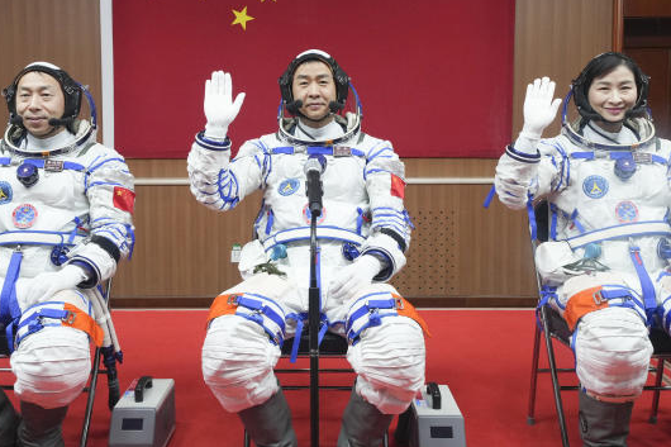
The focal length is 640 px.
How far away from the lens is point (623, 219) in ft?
8.37

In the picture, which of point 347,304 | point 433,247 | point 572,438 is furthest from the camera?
point 433,247

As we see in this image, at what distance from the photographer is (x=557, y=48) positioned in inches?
190

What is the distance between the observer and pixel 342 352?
2345mm

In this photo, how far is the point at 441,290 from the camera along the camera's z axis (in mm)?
5053

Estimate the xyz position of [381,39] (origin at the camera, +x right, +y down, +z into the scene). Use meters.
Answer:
(0.34, -1.38, 4.73)

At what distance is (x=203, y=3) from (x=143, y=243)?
188 cm

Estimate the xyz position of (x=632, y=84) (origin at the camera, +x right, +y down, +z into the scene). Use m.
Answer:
(1.18, -0.56, 2.59)

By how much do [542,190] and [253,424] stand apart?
140 centimetres

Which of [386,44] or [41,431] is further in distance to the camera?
[386,44]

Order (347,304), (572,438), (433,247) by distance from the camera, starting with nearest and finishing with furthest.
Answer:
(347,304) < (572,438) < (433,247)

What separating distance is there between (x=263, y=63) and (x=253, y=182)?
2359 mm

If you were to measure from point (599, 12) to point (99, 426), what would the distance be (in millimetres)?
4345

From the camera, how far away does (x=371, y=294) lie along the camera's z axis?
2259 millimetres

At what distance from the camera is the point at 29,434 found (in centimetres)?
235

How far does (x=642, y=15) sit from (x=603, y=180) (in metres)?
2.90

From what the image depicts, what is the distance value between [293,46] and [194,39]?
74 cm

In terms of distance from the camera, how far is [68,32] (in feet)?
15.2

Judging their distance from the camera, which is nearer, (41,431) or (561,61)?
(41,431)

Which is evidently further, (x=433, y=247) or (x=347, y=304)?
(x=433, y=247)

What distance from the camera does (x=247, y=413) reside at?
7.43ft

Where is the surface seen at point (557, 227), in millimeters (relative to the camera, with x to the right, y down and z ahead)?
(906, 9, 2687)

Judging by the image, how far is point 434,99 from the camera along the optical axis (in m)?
4.82
